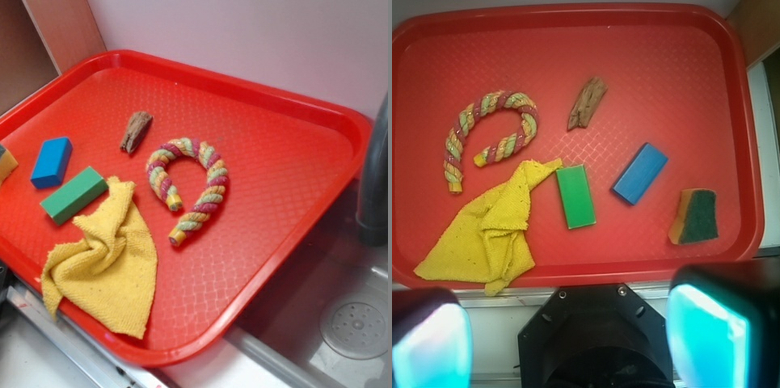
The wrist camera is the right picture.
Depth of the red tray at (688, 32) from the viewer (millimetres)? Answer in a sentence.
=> The red tray at (688, 32) is at a depth of 302 mm.
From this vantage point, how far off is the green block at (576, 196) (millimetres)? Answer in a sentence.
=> The green block at (576, 196) has a depth from the camera of 262 mm.
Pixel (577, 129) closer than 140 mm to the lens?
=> No.
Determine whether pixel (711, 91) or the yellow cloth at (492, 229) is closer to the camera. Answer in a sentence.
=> Of pixel (711, 91) and the yellow cloth at (492, 229), the lower depth value goes to the yellow cloth at (492, 229).
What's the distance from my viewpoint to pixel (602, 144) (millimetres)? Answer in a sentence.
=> Seen from the camera, pixel (602, 144) lies at a depth of 282 mm.
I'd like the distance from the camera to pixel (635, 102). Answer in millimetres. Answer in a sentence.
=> Pixel (635, 102) sits 290 mm from the camera.
